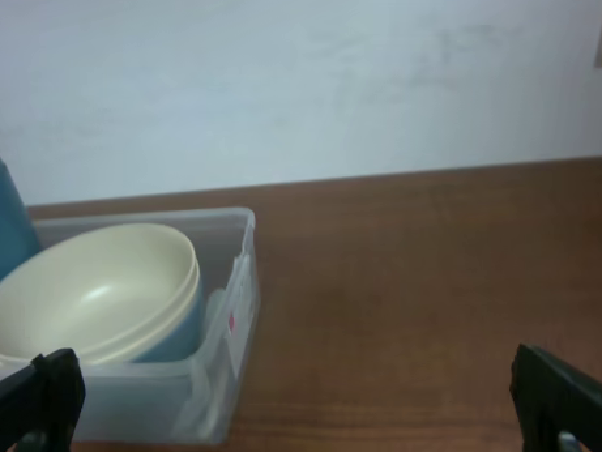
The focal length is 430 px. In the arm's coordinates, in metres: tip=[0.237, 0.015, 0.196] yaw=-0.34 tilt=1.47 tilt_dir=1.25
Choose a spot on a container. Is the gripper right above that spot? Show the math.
Container: pixel (157, 403)
Where the gripper would land: below the image
Offset right in the image ≈ -0.105 m
Offset up in the image ≈ 0.109 m
Image right, in the arm's axes = (cos(yaw), sin(yaw)) = (cos(-0.34), sin(-0.34)) = (0.943, -0.333)
Image up, in the arm's axes = (-sin(yaw), cos(yaw)) = (0.333, 0.943)
Move = offset right · image right + offset up · image up = -0.105 · (0.943, -0.333) + 0.109 · (0.333, 0.943) = (-0.063, 0.138) m
New position = tip + move = (0.237, 0.015) + (-0.063, 0.138) = (0.174, 0.153) m
Length of the move = √((-0.063)² + 0.138²) = 0.152 m
Lined up (within 0.02 m)? 0.152 ≥ 0.02, so no
